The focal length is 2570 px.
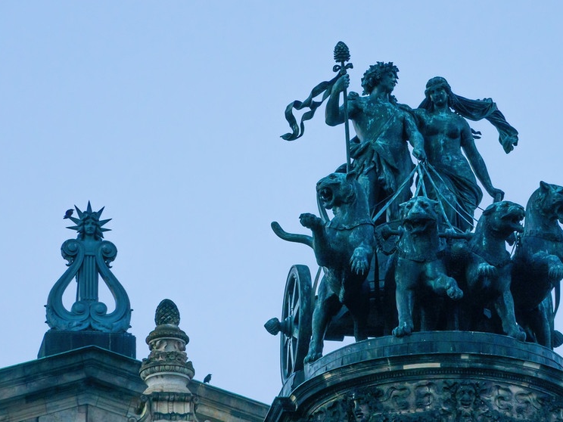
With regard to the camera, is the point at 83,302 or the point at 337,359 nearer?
the point at 337,359

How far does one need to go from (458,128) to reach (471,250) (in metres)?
3.89

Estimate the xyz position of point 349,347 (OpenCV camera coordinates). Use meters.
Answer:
(0.88, 1.77, 33.24)

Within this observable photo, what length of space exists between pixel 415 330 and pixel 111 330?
1265 cm

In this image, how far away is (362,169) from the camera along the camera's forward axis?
36.7 m

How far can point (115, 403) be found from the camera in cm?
4361

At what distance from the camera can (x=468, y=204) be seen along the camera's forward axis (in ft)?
119

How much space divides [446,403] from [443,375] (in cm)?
39

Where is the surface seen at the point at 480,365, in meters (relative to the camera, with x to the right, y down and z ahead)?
(2.52, 1.96, 32.53)

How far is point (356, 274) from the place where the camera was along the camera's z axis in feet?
109

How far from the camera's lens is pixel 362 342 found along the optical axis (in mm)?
33239

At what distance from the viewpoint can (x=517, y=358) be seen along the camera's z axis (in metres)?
32.6

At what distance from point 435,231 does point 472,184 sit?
10.3 feet

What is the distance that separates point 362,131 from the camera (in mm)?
37362

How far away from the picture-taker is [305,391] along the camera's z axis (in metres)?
33.4

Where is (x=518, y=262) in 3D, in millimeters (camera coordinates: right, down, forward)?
(3125, 683, 33835)

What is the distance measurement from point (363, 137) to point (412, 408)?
5.97m

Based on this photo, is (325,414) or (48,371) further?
(48,371)

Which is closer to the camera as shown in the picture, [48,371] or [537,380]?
[537,380]

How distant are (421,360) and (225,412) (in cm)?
1122

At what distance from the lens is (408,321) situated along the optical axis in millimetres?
33043
